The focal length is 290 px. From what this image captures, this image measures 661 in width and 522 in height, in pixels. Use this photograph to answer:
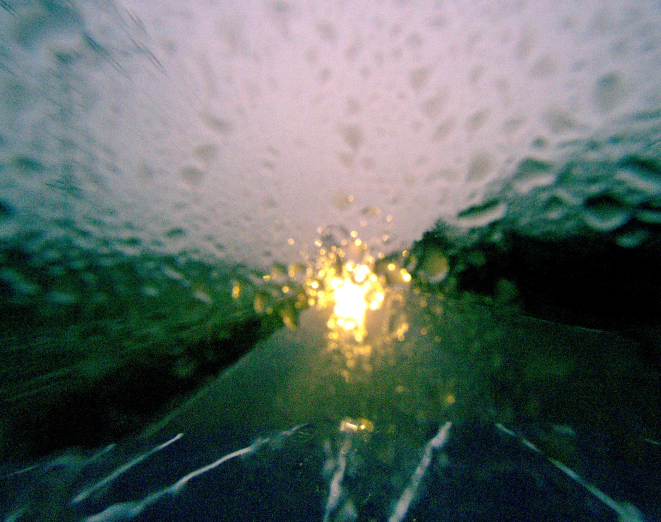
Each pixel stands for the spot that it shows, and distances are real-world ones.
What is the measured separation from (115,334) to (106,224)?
15356 mm

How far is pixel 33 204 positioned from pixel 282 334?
1078 inches

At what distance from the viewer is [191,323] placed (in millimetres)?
18595

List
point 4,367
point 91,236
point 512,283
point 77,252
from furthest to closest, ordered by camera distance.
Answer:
point 91,236, point 77,252, point 512,283, point 4,367

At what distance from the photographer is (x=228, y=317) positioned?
2115 centimetres

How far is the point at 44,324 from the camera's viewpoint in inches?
847

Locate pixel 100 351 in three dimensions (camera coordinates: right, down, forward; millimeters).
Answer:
(-9067, 3683, 12111)

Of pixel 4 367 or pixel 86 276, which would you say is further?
pixel 86 276

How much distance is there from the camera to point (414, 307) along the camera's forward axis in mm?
13647

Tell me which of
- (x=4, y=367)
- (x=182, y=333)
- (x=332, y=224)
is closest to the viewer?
(x=4, y=367)

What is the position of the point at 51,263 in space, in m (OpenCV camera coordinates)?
(-23.11, 0.39, 26.27)

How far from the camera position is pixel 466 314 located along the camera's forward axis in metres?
10.6

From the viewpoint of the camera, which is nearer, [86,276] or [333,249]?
[86,276]

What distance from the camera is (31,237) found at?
24.4 meters

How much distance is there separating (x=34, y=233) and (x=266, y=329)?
2648cm

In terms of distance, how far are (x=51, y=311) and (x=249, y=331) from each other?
31.5 metres

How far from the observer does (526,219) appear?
16.5m

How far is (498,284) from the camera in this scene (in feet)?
61.5

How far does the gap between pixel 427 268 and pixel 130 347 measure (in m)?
31.6

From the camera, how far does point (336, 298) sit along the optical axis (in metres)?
2.96

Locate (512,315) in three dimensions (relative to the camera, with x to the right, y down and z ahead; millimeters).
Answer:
(6781, 2008, 9975)

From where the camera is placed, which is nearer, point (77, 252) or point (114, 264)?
point (77, 252)

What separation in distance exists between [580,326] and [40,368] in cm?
1698
